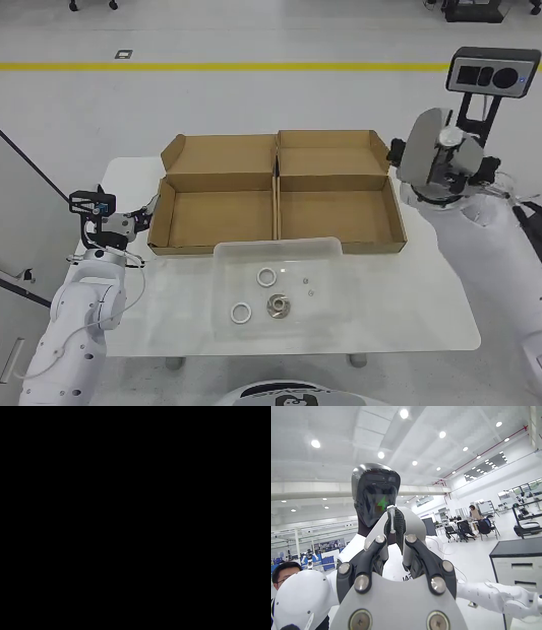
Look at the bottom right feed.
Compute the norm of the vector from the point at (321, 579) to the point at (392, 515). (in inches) 11.7 in
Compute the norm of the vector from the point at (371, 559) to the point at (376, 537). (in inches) 0.8 in
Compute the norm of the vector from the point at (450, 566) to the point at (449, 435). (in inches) 171.5 in
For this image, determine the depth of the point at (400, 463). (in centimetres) 391.3 cm
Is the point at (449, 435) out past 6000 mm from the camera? no
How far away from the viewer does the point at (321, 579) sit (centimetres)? 26.2 cm
